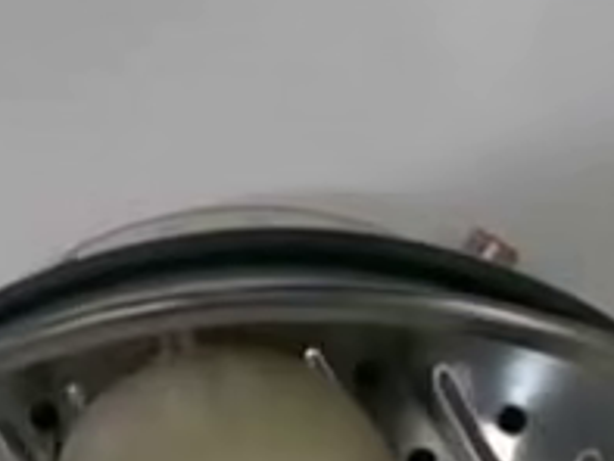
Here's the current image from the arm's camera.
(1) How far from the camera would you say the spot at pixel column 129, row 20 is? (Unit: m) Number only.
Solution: 0.366
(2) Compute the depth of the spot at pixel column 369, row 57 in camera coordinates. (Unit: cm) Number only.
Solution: 37.9
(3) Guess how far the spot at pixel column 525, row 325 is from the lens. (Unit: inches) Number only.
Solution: 6.7
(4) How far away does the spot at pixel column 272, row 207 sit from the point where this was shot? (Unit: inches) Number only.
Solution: 14.9
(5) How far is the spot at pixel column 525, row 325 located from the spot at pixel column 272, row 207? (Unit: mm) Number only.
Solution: 214
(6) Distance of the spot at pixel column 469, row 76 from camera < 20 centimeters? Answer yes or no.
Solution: no
